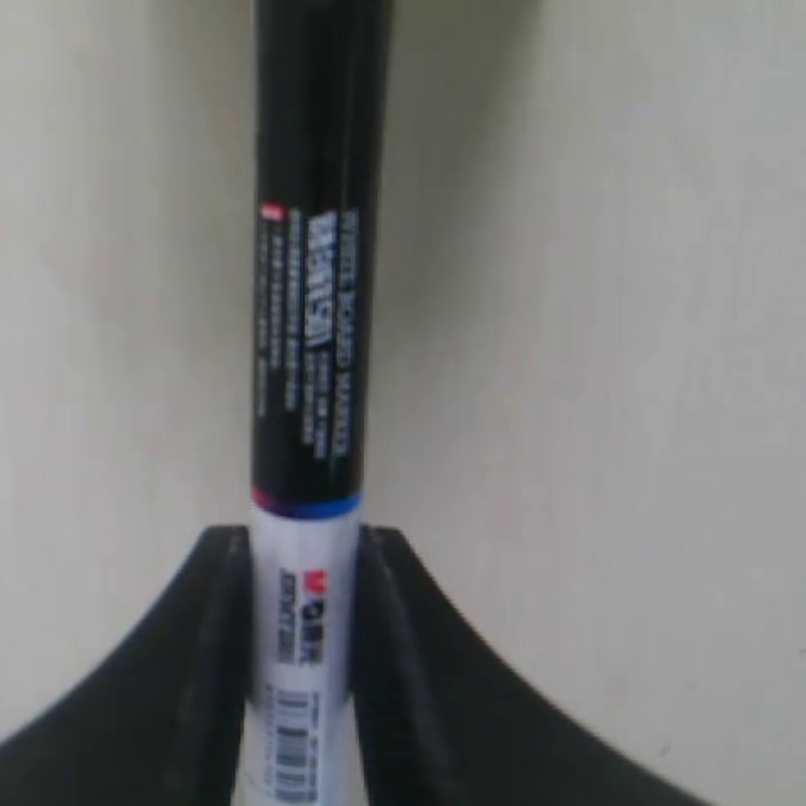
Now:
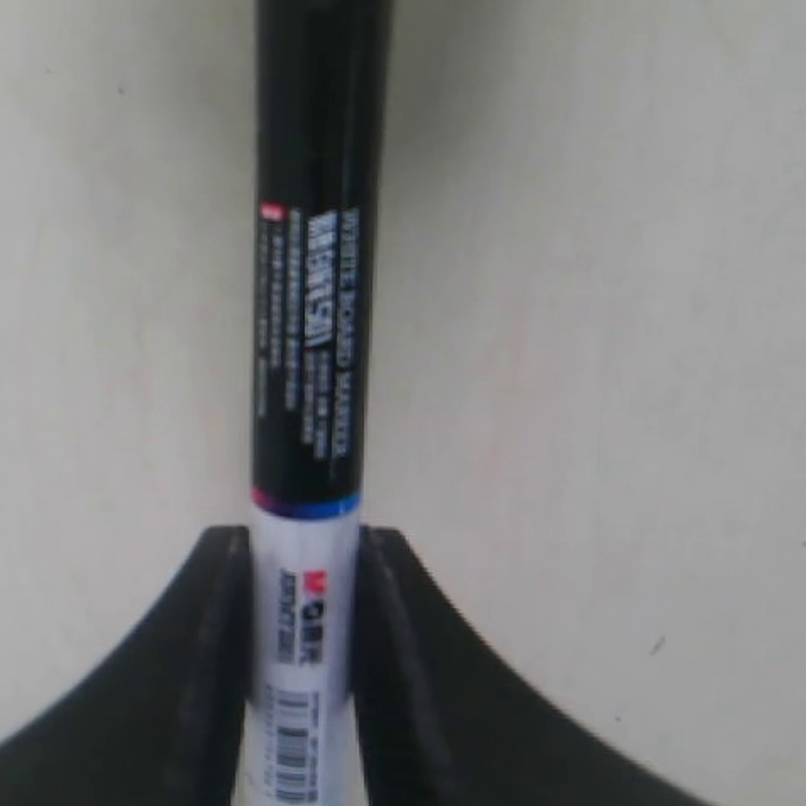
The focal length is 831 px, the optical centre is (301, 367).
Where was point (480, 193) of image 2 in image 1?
[465, 311]
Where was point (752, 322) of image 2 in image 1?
[737, 426]
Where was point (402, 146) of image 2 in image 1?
[389, 269]
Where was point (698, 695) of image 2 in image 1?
[704, 782]
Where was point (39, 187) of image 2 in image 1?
[51, 314]
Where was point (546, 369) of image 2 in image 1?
[537, 473]
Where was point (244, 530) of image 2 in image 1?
on the gripper
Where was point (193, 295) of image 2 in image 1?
[197, 409]
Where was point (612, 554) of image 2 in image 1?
[612, 648]
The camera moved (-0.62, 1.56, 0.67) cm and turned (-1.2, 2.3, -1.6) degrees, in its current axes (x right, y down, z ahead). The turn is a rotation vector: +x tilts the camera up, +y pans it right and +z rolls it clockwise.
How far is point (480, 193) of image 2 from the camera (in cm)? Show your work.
In image 1: (465, 311)
Lens distortion: small
Corrected for the turn = (465, 311) rotated by (1.2, -2.3, 1.6) degrees = (433, 298)
Parallax in y = 298 − 193 = 105 px
Pixels from centre = 298 − 367 = -69 px
Depth = (focal length × move down − pixels from centre × move ahead) / parallax = (831 × 1.56 − (-69) × 0.67) / 105 = (1296.36 − (-46.23)) / 105 = 1342.59 / 105 = 12.8 cm
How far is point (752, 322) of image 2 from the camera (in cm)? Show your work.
In image 1: (737, 426)
Lens distortion: small
Corrected for the turn = (737, 426) rotated by (1.2, -2.3, 1.6) degrees = (693, 419)
Parallax in y = 419 − 322 = 97 px
Pixels from centre = 419 − 367 = 52 px
Depth = (focal length × move down − pixels from centre × move ahead) / parallax = (831 × 1.56 − 52 × 0.67) / 97 = (1296.36 − 34.84) / 97 = 1261.52 / 97 = 13.0 cm
